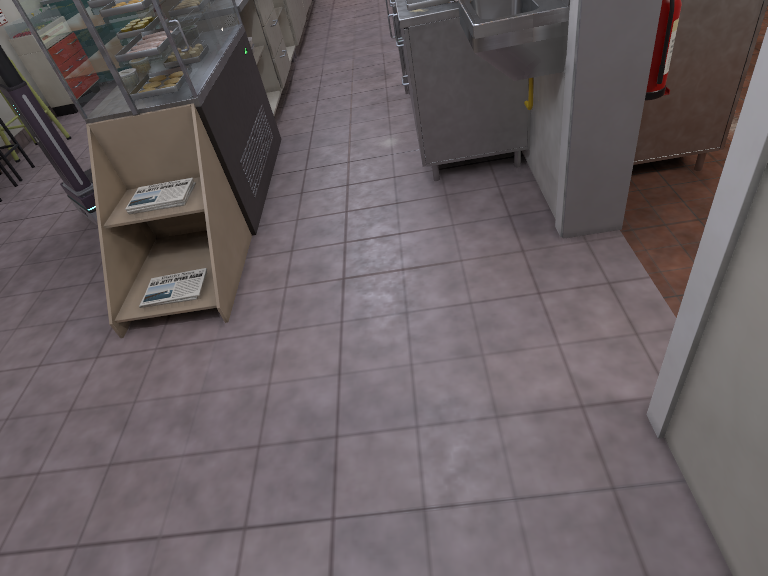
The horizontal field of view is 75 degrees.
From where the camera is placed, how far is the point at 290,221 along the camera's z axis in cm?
290.7

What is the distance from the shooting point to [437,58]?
246.0cm

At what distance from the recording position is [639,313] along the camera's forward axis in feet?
6.493

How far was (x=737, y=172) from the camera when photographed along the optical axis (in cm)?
100.8

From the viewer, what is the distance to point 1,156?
12.740ft

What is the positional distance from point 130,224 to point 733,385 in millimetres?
2626

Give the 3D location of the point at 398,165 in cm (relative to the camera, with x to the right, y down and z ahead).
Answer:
(9.1, -77.0, 316.4)

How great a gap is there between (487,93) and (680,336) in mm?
1693

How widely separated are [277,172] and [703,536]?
2.940 m

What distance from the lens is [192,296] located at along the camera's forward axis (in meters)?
2.359

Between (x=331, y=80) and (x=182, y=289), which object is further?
(x=331, y=80)

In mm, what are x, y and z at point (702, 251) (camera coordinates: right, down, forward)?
(746, -85, 1179)

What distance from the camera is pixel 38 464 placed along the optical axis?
6.398ft

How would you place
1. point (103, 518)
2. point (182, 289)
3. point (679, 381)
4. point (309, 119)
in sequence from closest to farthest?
1. point (679, 381)
2. point (103, 518)
3. point (182, 289)
4. point (309, 119)

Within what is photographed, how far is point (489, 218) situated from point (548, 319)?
0.752 m

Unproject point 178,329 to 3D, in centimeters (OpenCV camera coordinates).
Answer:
(-97.4, 19.7, 238.7)

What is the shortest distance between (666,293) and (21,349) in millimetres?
2973

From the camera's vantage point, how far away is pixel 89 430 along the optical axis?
6.660 feet

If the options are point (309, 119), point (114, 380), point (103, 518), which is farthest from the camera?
point (309, 119)

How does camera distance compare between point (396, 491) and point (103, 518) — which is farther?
point (103, 518)

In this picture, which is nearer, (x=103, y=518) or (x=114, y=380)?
(x=103, y=518)

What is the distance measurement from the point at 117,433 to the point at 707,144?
295.9 centimetres

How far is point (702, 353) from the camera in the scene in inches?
50.69
